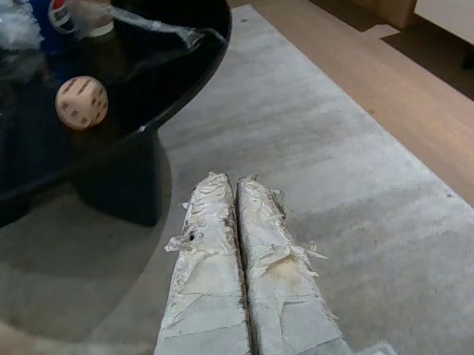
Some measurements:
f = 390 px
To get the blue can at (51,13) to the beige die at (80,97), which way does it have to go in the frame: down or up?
down
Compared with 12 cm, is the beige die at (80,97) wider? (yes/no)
No.
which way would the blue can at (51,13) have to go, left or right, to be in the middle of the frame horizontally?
right
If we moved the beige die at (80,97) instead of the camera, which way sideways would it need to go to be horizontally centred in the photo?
right
